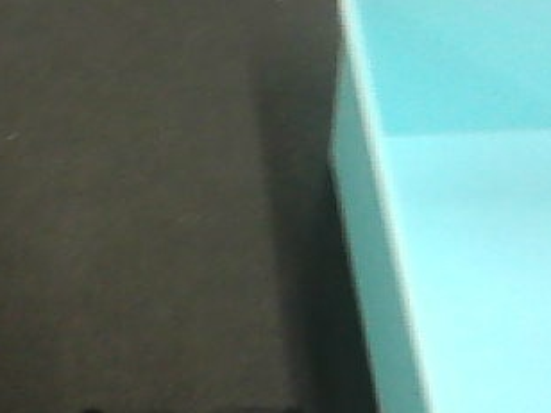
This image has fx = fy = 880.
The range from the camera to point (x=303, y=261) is 40.9 cm.
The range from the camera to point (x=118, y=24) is 47.8 cm.
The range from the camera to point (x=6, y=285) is 38.6 cm.
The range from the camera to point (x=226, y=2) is 49.3 cm.
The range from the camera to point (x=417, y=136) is 44.0 cm.
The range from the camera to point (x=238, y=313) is 39.1 cm.
